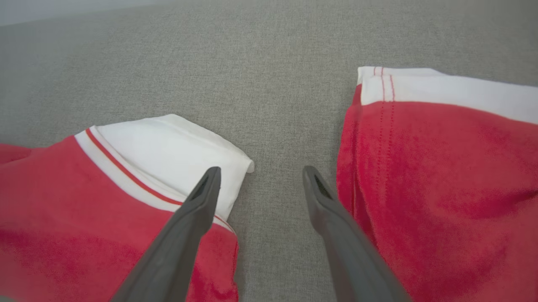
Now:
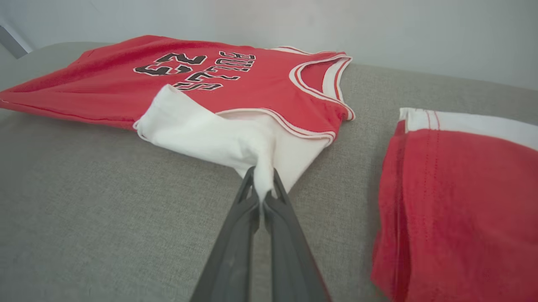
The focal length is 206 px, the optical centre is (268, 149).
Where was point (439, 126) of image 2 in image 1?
[393, 97]
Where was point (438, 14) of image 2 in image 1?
out of view
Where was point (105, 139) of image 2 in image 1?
hidden
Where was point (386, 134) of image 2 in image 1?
[350, 92]
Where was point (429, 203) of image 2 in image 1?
[382, 182]
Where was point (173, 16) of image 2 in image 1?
out of view
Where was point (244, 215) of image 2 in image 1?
on the gripper
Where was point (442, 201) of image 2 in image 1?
[394, 180]
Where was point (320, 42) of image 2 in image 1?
out of view
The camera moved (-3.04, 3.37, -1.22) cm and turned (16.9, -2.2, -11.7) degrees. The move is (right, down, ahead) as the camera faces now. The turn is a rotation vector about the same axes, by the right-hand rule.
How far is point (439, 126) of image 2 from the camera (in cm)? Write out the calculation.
Same point in image 1: (393, 97)
Lens distortion: small
Corrected for the turn = (393, 97) rotated by (-16.9, 2.2, 11.7) degrees = (404, 185)
Shift in y = 185 − 126 = 59 px
Pixels from centre = 185 − 149 = 36 px
Depth = (focal length × move down − pixels from centre × move ahead) ÷ shift = (206 × 3.37 − 36 × (-1.22)) ÷ 59 = (694.22 − (-43.92)) ÷ 59 = 738.14 ÷ 59 = 12.5 cm
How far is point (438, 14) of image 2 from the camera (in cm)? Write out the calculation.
Same point in image 1: out of view, so can't triangulate
Depth ≈ 32.2 cm
